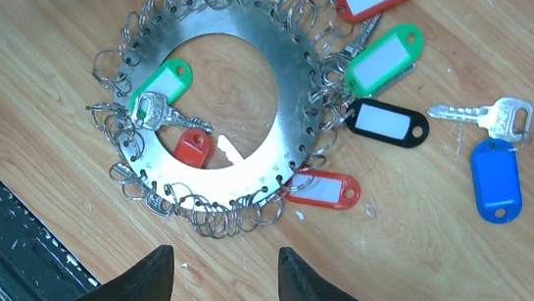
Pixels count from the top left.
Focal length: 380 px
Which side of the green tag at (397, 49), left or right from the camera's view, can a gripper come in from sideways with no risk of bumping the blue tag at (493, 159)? left
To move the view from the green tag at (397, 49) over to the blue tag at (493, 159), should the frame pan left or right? right
